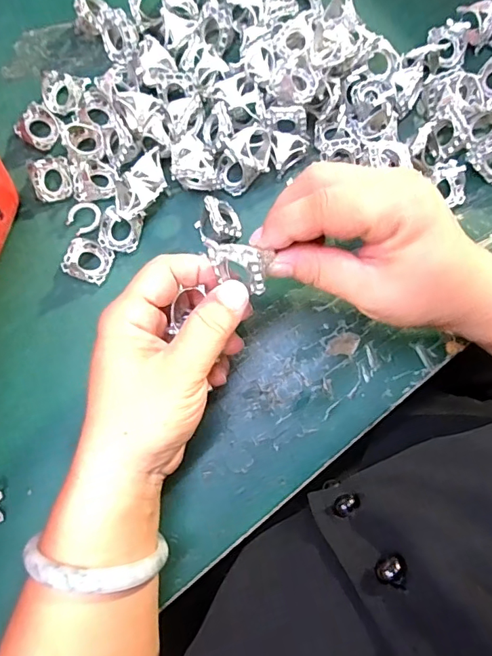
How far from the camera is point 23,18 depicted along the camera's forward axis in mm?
356

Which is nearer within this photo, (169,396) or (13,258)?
(169,396)

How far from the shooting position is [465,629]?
0.457 ft

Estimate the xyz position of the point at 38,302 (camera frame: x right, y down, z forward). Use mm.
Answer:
(-136, -17, 314)

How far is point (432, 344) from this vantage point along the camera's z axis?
0.984ft

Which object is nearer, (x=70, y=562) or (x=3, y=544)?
(x=70, y=562)

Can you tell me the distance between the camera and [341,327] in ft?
0.994

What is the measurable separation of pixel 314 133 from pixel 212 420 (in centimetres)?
20.3

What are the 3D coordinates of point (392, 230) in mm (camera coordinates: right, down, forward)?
(64, -43, 210)

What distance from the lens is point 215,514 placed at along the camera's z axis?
284mm

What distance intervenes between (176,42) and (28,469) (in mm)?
292

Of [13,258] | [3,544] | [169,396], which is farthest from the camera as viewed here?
[13,258]

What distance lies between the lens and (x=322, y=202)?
211 millimetres

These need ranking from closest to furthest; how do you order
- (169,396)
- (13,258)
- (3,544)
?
(169,396), (3,544), (13,258)

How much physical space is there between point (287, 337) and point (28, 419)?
0.169 metres

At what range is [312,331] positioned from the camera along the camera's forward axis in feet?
0.997

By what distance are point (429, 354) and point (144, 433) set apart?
18.4 cm

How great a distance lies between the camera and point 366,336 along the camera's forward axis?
0.302 m

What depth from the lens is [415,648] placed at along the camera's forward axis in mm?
143

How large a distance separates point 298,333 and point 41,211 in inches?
7.61

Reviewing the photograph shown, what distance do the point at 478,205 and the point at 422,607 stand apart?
0.258 metres

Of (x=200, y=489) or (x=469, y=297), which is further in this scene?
(x=200, y=489)

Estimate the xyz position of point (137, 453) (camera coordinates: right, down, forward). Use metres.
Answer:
(-0.049, 0.056, 0.216)
